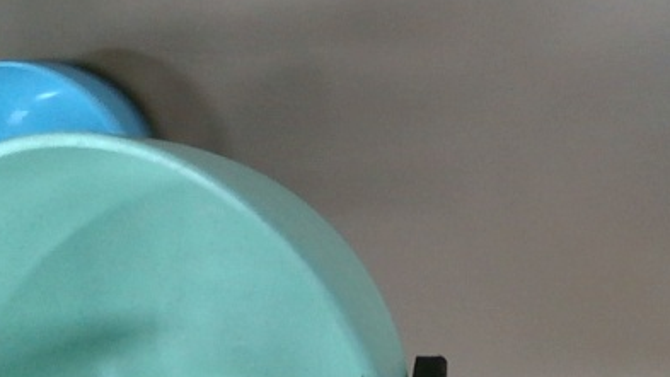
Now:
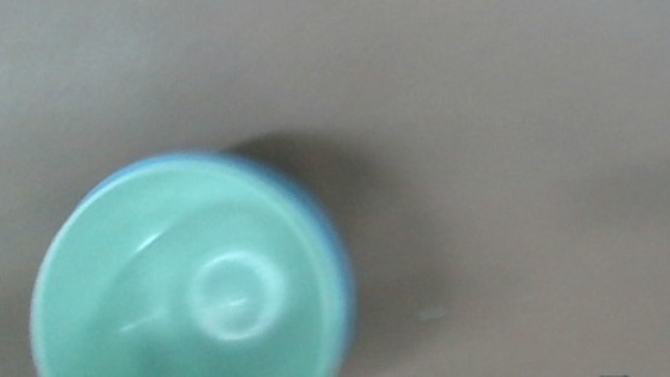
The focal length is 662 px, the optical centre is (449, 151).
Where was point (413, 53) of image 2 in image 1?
[197, 3]
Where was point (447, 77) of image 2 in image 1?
[222, 26]
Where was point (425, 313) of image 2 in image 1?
hidden
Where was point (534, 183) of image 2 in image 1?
[283, 116]
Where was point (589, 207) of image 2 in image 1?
[321, 140]
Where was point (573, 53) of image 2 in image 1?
[314, 22]
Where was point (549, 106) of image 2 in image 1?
[296, 60]
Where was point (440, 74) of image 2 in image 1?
[217, 22]
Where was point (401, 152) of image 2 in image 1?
[188, 77]
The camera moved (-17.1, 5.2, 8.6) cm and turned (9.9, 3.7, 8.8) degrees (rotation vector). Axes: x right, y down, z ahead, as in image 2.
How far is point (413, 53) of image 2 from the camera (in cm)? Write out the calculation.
In image 1: (197, 3)
Lens distortion: small
With the camera's turn undone = (197, 3) rotated by (-9.9, -3.7, -8.8) degrees = (141, 161)
Disparity in x = 141 - 413 = -272 px
Pixels from centre = 141 - 449 = -308 px
Depth = (focal length * move right - pixels from centre * move ahead) / disparity = (662 * (-17.1) - (-308) * 8.6) / (-272) = (-11320.2 - (-2648.8)) / (-272) = -8671.4 / (-272) = 31.9 cm
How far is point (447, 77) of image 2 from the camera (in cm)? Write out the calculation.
In image 1: (222, 26)
Lens distortion: small
With the camera's turn undone = (222, 26) rotated by (-9.9, -3.7, -8.8) degrees = (168, 179)
Disparity in x = 168 - 447 = -279 px
Pixels from centre = 168 - 449 = -281 px
Depth = (focal length * move right - pixels from centre * move ahead) / disparity = (662 * (-17.1) - (-281) * 8.6) / (-279) = (-11320.2 - (-2416.6)) / (-279) = -8903.6 / (-279) = 31.9 cm
